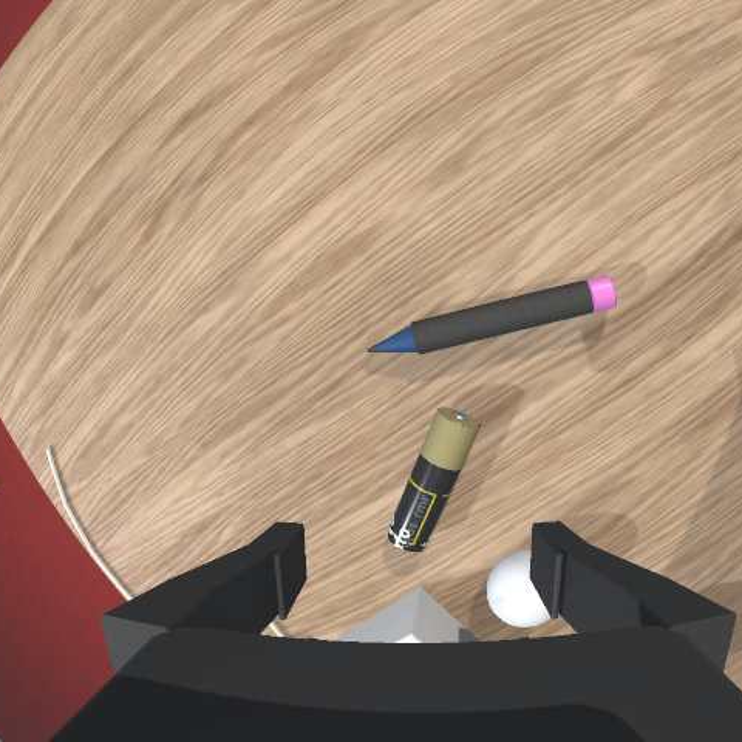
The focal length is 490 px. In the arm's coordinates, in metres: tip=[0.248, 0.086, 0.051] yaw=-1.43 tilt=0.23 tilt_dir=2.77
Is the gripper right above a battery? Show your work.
Battery: at (432, 478)
Going straight down, the gripper lands at: (433, 480)
Offset right in the picture ≈ -0.001 m
Offset up in the picture ≈ 0.000 m
Picture right, in the arm's axes = (cos(yaw), sin(yaw)) = (cos(-1.43), sin(-1.43)) = (0.140, -0.990)
Picture up, in the arm's axes = (-sin(yaw), cos(yaw)) = (0.990, 0.140)
Move = offset right · picture right + offset up · picture up = -0.001 · (0.140, -0.990) + 0.000 · (0.990, 0.140) = (0.000, 0.001) m
Goal = tip + move = (0.248, 0.086) + (0.000, 0.001) = (0.248, 0.087) m
Length of the move = √(0.000² + 0.001²) = 0.001 m
Lined up (within 0.02 m)? 0.001 < 0.02, so yes
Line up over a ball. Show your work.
Ball: at (515, 592)
Going straight down, the gripper lands at: (433, 480)
Offset right in the picture ≈ 0.039 m
Offset up in the picture ≈ -0.051 m
Picture right, in the arm's axes = (cos(yaw), sin(yaw)) = (cos(-1.43), sin(-1.43)) = (0.140, -0.990)
Picture up, in the arm's axes = (-sin(yaw), cos(yaw)) = (0.990, 0.140)
Move = offset right · picture right + offset up · picture up = 0.039 · (0.140, -0.990) + (-0.051) · (0.990, 0.140) = (-0.045, -0.046) m
Goal = tip + move = (0.248, 0.086) + (-0.045, -0.046) = (0.203, 0.040) m
Length of the move = √((-0.045)² + (-0.046)²) = 0.064 m
Lined up before the move (within 0.02 m)? 0.064 ≥ 0.02, so no
